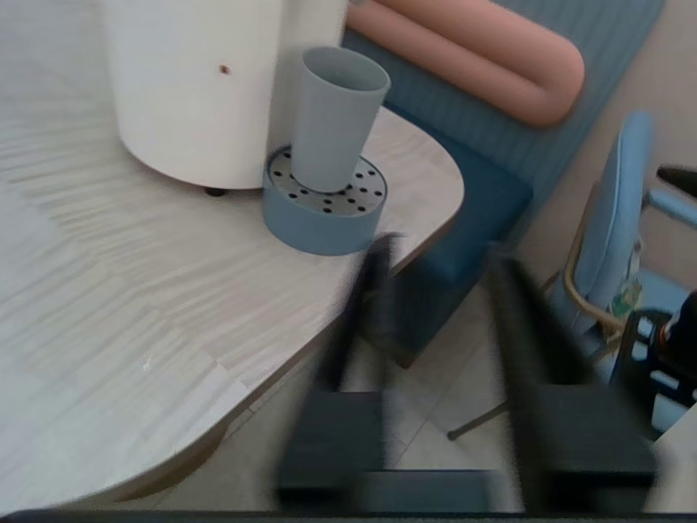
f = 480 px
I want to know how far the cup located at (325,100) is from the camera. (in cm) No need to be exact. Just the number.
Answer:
39
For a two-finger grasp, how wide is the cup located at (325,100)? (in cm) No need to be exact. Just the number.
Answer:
7
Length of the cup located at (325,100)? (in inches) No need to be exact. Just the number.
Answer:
5
